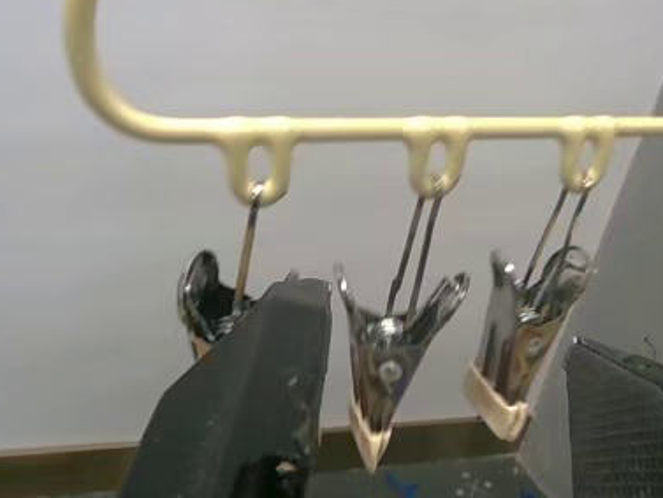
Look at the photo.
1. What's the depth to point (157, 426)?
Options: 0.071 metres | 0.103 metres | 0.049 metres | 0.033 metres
0.071 metres
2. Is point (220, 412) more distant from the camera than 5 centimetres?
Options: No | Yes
Yes
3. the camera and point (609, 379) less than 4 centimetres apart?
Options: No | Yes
No
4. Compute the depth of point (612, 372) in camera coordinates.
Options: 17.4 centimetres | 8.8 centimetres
8.8 centimetres
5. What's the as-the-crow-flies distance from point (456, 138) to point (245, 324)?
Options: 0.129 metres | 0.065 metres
0.129 metres
